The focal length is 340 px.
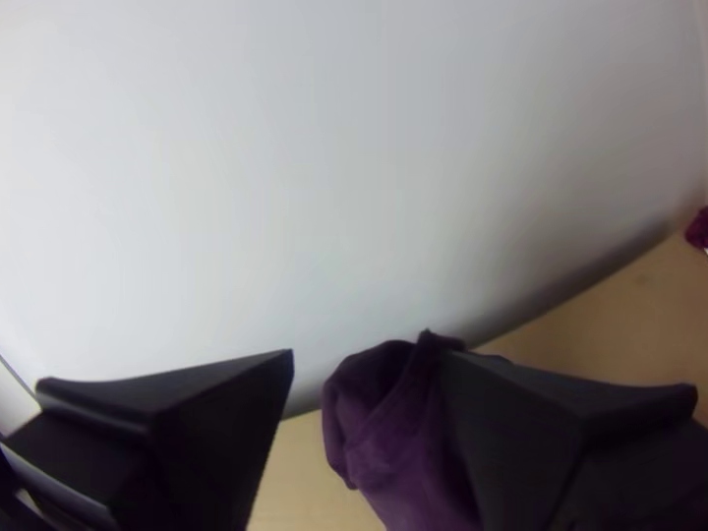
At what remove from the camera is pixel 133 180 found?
1.176ft

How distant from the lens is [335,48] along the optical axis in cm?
33.0

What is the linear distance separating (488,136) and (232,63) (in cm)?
33.2

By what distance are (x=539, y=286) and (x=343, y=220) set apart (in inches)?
14.70

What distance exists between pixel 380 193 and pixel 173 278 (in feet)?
1.001

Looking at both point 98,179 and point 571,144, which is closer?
point 98,179

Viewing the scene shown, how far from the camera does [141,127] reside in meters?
0.331

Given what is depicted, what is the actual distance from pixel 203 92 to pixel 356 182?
0.219 metres

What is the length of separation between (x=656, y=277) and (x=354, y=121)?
0.506m

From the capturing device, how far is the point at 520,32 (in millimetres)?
337

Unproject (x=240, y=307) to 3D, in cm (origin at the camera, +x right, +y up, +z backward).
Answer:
(-16.2, -5.9, -46.2)

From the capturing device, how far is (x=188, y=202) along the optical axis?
38.5 cm

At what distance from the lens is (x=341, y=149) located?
0.388 meters

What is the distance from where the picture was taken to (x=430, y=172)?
41.7 cm

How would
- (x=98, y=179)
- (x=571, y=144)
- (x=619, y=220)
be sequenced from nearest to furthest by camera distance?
(x=98, y=179) → (x=571, y=144) → (x=619, y=220)

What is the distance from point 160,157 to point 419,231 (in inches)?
13.83

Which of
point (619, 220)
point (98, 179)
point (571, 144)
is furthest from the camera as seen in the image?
point (619, 220)

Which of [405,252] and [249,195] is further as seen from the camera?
[405,252]

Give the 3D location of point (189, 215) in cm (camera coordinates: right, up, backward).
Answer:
(-21.0, 6.4, -39.3)

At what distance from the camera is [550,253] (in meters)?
0.511

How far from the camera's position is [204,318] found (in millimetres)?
461

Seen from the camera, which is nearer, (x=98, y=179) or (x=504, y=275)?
(x=98, y=179)

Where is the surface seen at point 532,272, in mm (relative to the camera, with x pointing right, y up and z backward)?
(304, -12, -523)
